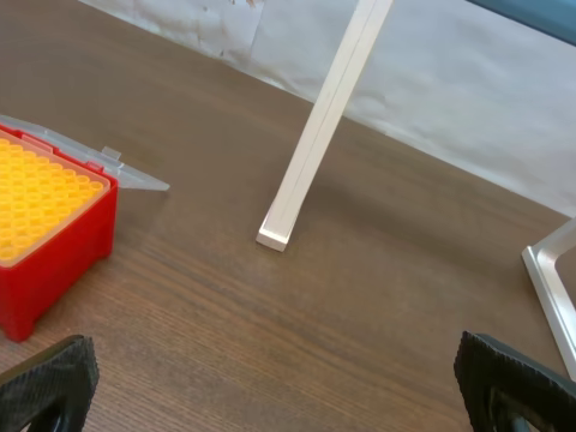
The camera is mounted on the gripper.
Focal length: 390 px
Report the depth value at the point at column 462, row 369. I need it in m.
Around 0.098 metres.
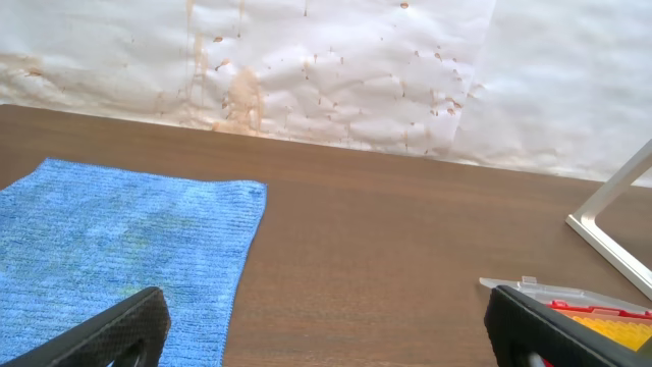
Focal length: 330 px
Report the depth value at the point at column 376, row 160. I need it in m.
Around 0.597 metres.
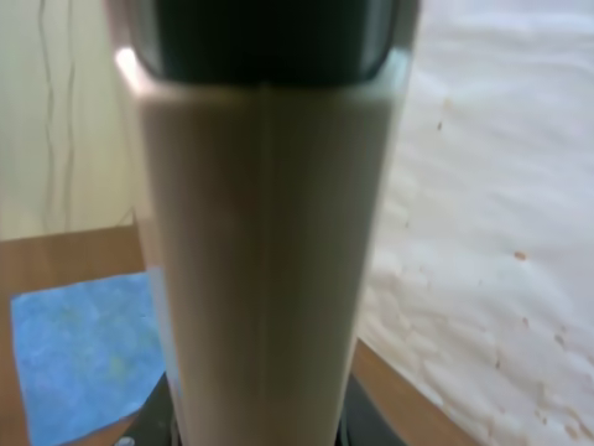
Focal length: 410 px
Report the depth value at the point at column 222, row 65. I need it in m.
Around 0.042 metres.
